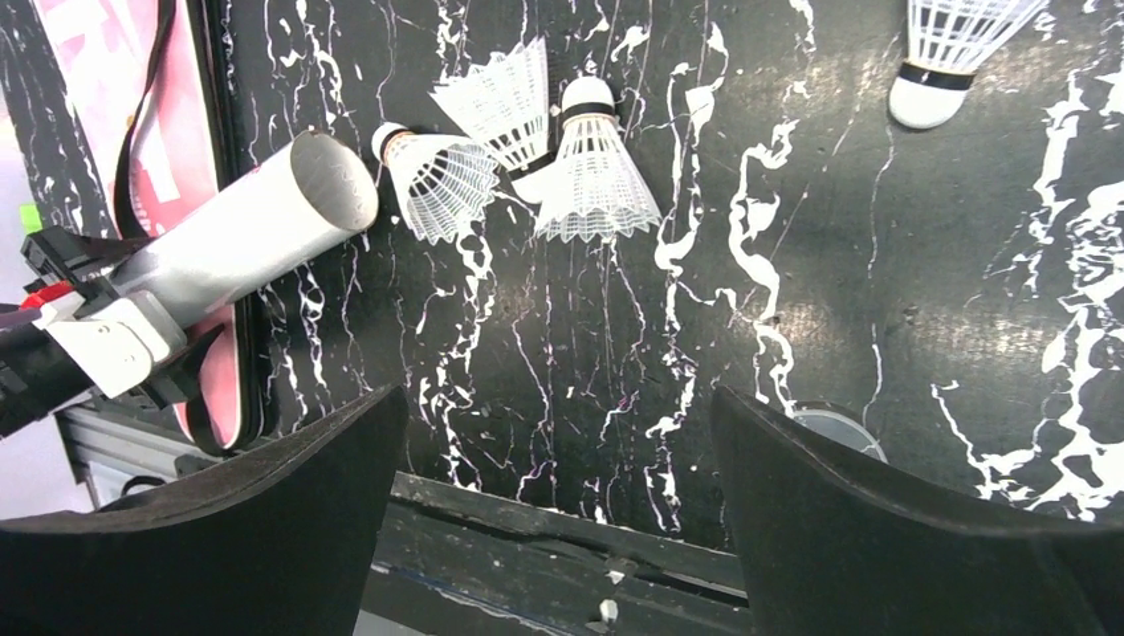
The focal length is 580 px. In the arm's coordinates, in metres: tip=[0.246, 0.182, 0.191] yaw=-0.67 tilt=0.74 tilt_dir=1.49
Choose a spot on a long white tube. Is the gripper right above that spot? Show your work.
Long white tube: pixel (298, 206)
Spot straight below the gripper: (713, 283)
Gap right in the image ≈ -0.223 m
Gap up in the image ≈ 0.037 m
Image right, in the arm's axes = (cos(yaw), sin(yaw)) = (cos(-0.67), sin(-0.67)) = (0.784, -0.621)
Image up, in the arm's axes = (-sin(yaw), cos(yaw)) = (0.621, 0.784)
Move = gap right * image right + gap up * image up = -0.223 * (0.784, -0.621) + 0.037 * (0.621, 0.784) = (-0.152, 0.167) m
Goal = tip + move = (0.246, 0.182) + (-0.152, 0.167) = (0.094, 0.349) m
Length of the move = sqrt((-0.152)^2 + 0.167^2) = 0.226 m
Lined up (within 0.02 m)? 0.226 >= 0.02, so no
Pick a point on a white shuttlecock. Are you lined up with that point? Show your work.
White shuttlecock: pixel (439, 202)
Spot straight below the gripper: (713, 283)
Gap right in the image ≈ -0.159 m
Gap up in the image ≈ 0.038 m
Image right, in the arm's axes = (cos(yaw), sin(yaw)) = (cos(-0.67), sin(-0.67)) = (0.784, -0.621)
Image up, in the arm's axes = (-sin(yaw), cos(yaw)) = (0.621, 0.784)
Move = gap right * image right + gap up * image up = -0.159 * (0.784, -0.621) + 0.038 * (0.621, 0.784) = (-0.101, 0.129) m
Goal = tip + move = (0.246, 0.182) + (-0.101, 0.129) = (0.145, 0.311) m
Length of the move = sqrt((-0.101)^2 + 0.129^2) = 0.164 m
Lined up (within 0.02 m)? 0.164 >= 0.02, so no
